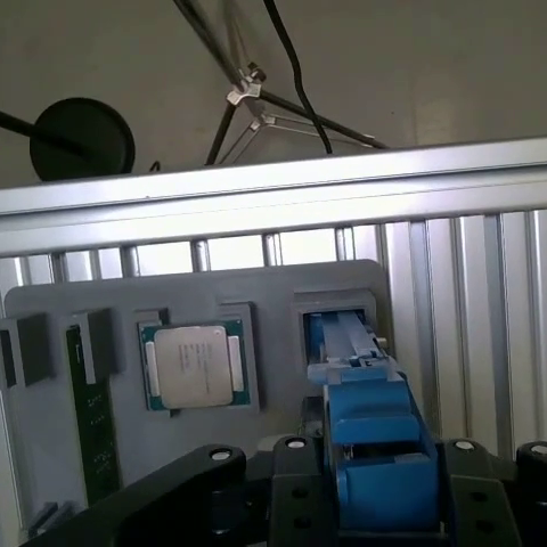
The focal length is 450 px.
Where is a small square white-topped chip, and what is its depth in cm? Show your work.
Position in the image: (193, 361)
Opposite edges: (189, 326), (197, 405)
Size in pixels = √((197 − 189)² + (405 − 326)²) = 79 px
True size ≈ 4.2 cm
Distance = focal length × true size ÷ size in pixels = 450 × 4.2 ÷ 79 = 23.9 cm
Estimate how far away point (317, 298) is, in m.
0.218
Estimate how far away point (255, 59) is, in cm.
101.1
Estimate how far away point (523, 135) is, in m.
1.012
